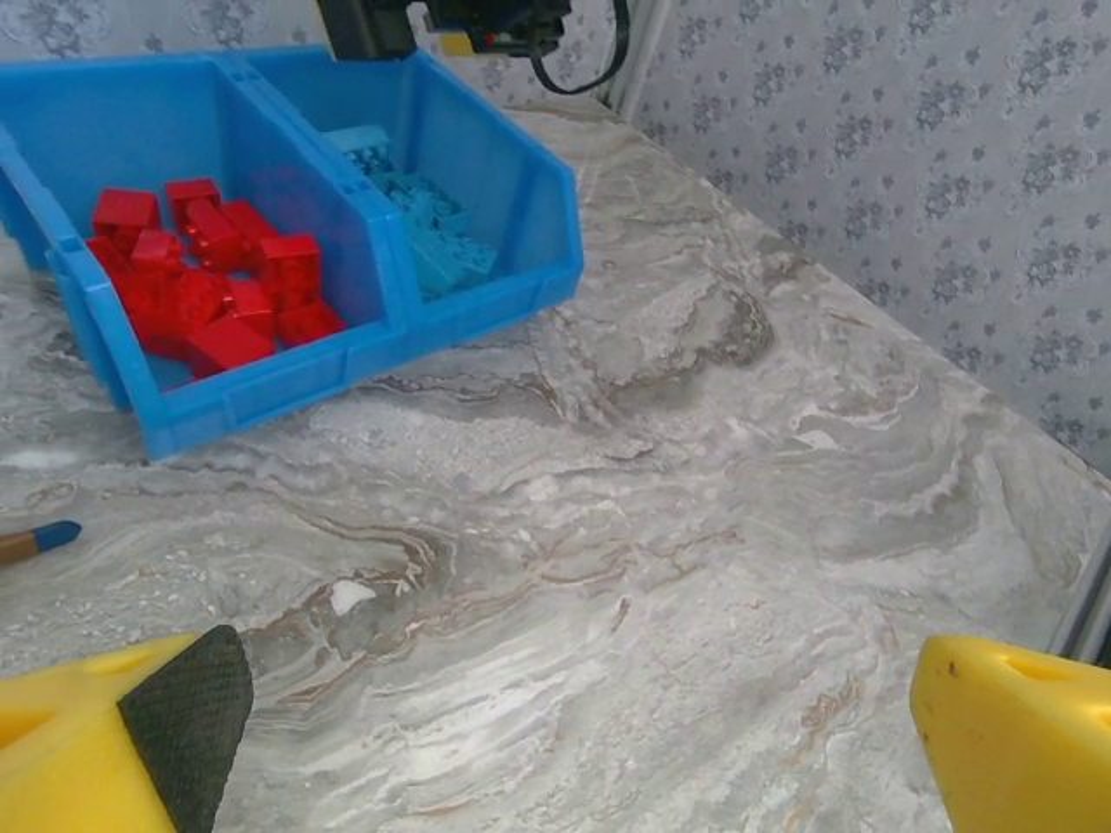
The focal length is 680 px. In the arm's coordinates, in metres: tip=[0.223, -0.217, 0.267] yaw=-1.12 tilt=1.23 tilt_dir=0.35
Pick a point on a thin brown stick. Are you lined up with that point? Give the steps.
Thin brown stick: pixel (28, 544)
Where the gripper would land, going straight down: below the picture
Gap right in the picture ≈ -0.200 m
Gap up in the picture ≈ 0.135 m
Picture right, in the arm's axes = (cos(yaw), sin(yaw)) = (cos(-1.12), sin(-1.12)) = (0.436, -0.900)
Picture up, in the arm's axes = (-sin(yaw), cos(yaw)) = (0.900, 0.436)
Move = gap right × picture right + gap up × picture up = -0.200 × (0.436, -0.900) + 0.135 × (0.900, 0.436) = (0.034, 0.239) m
New position = tip + move = (0.223, -0.217) + (0.034, 0.239) = (0.257, 0.022) m
Distance to move = √(0.034² + 0.239²) = 0.241 m
Lined up (within 0.02 m)? 0.241 ≥ 0.02, so no
